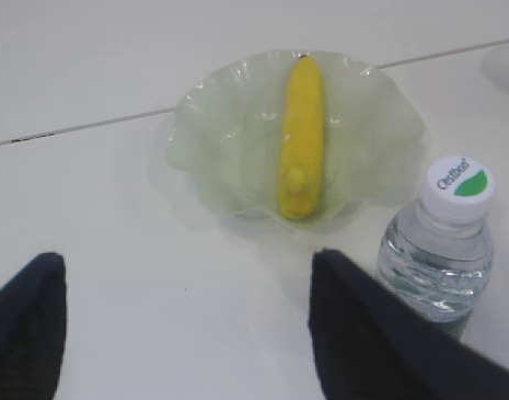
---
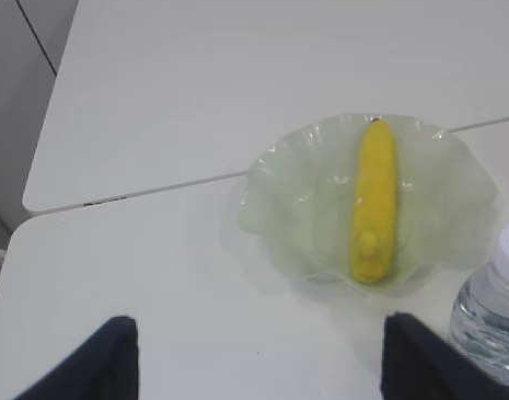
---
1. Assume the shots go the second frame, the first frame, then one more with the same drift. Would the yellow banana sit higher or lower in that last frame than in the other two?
Higher.
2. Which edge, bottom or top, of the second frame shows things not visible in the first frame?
Top.
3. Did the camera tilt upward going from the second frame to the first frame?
No.
